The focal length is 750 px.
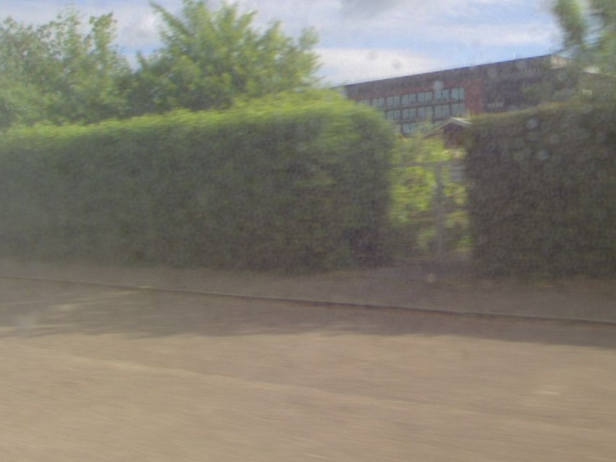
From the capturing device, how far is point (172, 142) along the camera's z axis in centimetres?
1210

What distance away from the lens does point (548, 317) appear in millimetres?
7110

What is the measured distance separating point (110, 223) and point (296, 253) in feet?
13.7

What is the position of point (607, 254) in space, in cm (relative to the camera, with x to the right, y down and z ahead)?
(342, 27, 825)

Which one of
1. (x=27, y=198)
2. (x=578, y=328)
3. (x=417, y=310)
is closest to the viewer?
(x=578, y=328)

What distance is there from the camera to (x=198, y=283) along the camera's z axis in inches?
438

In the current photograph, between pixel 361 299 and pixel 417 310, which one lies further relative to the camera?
pixel 361 299

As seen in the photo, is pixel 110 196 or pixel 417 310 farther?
pixel 110 196

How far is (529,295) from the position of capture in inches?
325

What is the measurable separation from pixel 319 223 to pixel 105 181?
14.6 feet

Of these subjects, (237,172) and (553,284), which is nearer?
(553,284)

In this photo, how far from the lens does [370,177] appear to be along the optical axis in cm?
1122

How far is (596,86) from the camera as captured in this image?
1086cm

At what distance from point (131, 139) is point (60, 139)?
219 centimetres

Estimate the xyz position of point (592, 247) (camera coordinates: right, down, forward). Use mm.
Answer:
(3288, 189, 8361)

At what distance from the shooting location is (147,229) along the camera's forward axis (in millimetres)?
12878

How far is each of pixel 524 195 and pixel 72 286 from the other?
6938mm

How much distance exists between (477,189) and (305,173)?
2.47 meters

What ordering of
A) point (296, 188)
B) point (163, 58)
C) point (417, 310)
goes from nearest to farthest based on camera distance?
point (417, 310)
point (296, 188)
point (163, 58)

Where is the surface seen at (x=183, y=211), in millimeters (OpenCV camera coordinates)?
(-1938, -308, 12313)

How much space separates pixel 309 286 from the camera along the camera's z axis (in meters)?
10.1

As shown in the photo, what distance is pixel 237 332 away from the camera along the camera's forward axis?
775cm

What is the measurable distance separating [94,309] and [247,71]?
803 centimetres
